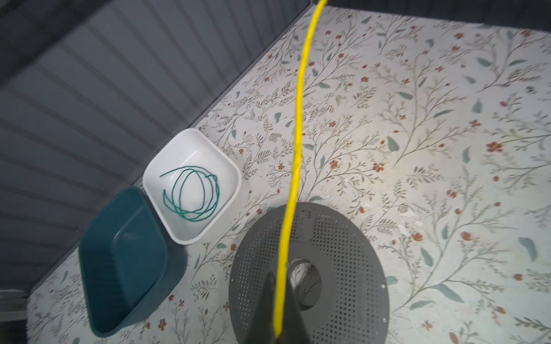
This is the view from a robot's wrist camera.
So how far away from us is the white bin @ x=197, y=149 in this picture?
about 0.49 metres
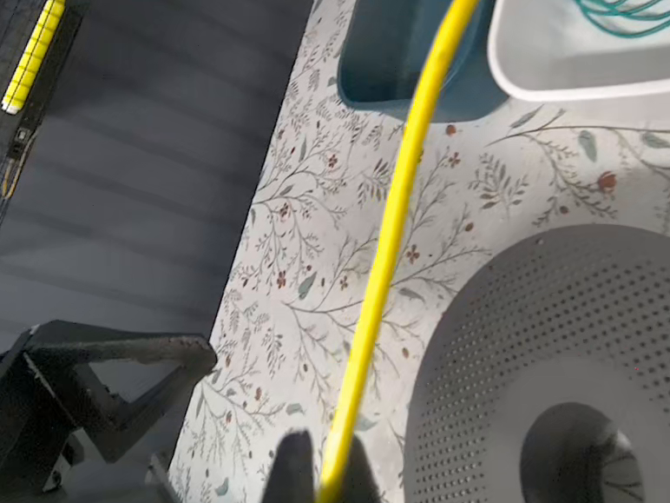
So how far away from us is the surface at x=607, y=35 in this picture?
about 0.35 metres
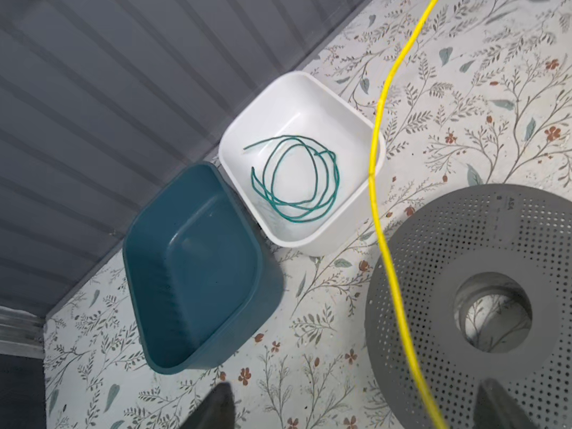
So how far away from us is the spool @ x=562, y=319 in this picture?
about 0.22 metres
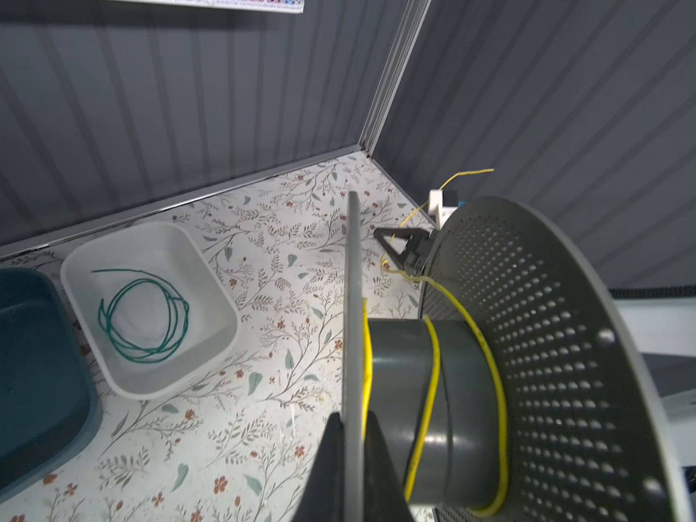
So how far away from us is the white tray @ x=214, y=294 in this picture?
about 0.47 metres
